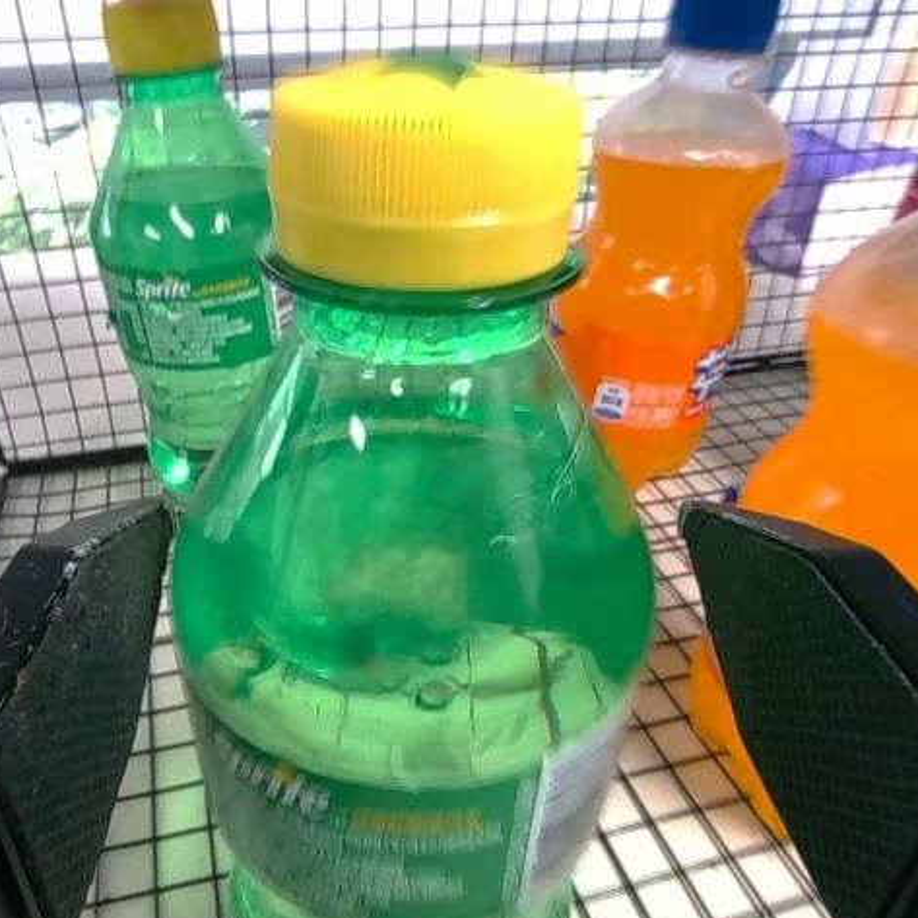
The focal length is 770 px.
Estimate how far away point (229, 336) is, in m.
0.224
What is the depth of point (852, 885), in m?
0.068
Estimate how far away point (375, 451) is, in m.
0.085
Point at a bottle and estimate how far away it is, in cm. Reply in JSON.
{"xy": [420, 602], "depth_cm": 8.6}
